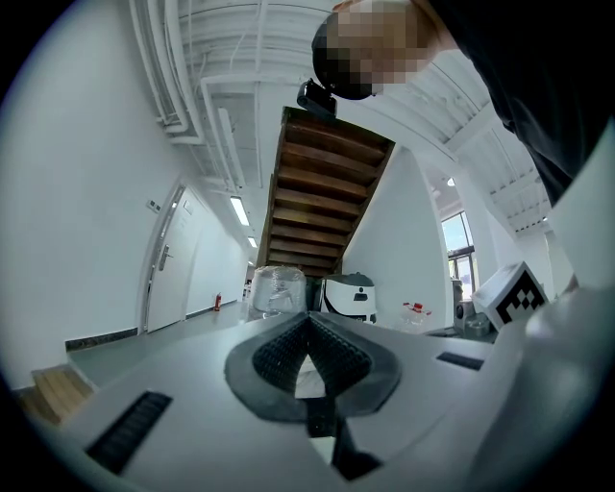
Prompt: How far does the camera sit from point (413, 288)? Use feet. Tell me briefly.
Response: Depth: 3.4 ft.

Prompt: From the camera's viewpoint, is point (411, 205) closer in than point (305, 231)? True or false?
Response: true

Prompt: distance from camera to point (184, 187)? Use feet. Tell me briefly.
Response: Somewhere near 5.2 ft.

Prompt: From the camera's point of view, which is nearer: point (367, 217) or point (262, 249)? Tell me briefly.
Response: Going with point (367, 217).

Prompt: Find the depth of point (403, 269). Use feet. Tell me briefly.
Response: 4.0 ft, roughly.

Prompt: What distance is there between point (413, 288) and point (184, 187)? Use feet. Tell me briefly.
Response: My estimate is 9.5 ft.

